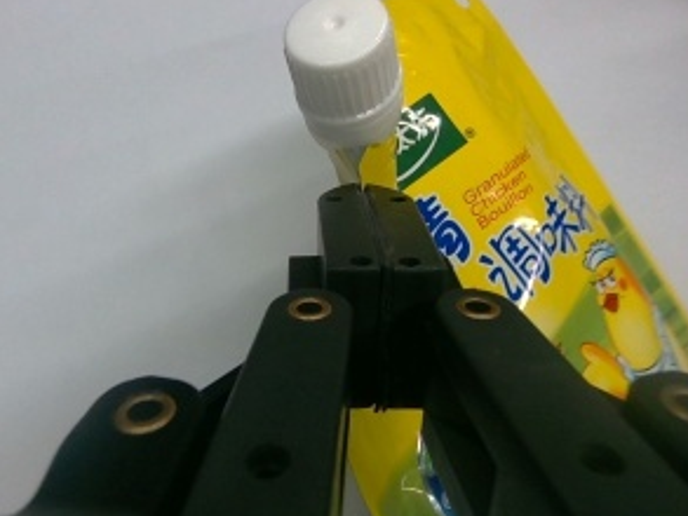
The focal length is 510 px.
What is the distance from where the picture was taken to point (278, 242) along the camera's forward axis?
0.21m

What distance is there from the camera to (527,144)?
16.4cm

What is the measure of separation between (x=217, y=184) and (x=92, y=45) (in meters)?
0.11

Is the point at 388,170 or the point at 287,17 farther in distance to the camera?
the point at 287,17

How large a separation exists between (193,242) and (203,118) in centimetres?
7.0

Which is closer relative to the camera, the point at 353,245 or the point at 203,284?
the point at 353,245

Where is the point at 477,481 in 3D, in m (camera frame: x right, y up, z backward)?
(0.018, -0.030, -0.068)

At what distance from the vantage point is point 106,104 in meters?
0.24

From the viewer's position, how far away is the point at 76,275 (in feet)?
0.62

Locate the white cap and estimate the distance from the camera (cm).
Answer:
(344, 69), 10.4 cm

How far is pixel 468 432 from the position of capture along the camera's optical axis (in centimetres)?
7.2

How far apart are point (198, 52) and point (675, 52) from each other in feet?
0.98

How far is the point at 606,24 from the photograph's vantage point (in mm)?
336

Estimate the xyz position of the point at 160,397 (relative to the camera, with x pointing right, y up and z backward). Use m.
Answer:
(-0.022, -0.017, -0.060)

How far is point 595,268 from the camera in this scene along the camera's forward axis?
162 millimetres

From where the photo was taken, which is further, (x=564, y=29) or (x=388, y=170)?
(x=564, y=29)

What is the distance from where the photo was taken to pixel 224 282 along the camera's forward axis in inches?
7.76

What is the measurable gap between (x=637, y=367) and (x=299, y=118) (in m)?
0.18
